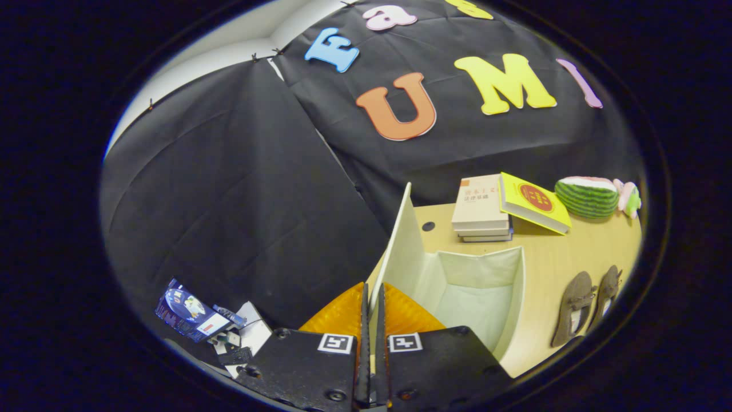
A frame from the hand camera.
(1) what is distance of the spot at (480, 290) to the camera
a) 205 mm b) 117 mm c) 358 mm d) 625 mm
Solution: c) 358 mm
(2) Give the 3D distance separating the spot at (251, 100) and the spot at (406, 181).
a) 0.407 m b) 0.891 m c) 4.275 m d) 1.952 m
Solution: b) 0.891 m
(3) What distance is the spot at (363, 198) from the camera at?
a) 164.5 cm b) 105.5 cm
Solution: b) 105.5 cm
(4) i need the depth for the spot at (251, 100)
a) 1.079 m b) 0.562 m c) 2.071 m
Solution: b) 0.562 m
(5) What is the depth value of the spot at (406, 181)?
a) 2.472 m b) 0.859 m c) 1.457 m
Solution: b) 0.859 m
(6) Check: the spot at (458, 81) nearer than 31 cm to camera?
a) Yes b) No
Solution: b) No
